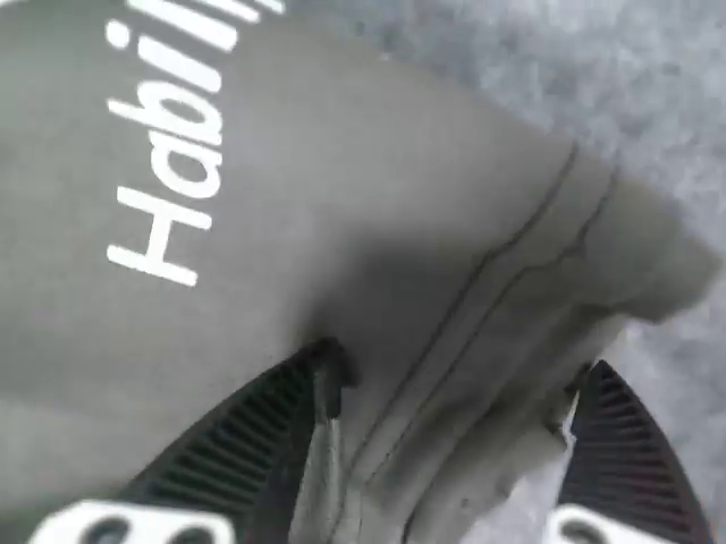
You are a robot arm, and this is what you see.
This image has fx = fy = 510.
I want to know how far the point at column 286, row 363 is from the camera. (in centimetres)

11.4

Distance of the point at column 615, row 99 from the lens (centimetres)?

10.5

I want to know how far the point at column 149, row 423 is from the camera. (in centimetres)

12.6

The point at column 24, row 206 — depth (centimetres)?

10.5

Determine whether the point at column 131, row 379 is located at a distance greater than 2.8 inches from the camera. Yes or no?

yes

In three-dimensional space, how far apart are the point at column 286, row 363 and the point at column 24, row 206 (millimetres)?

63

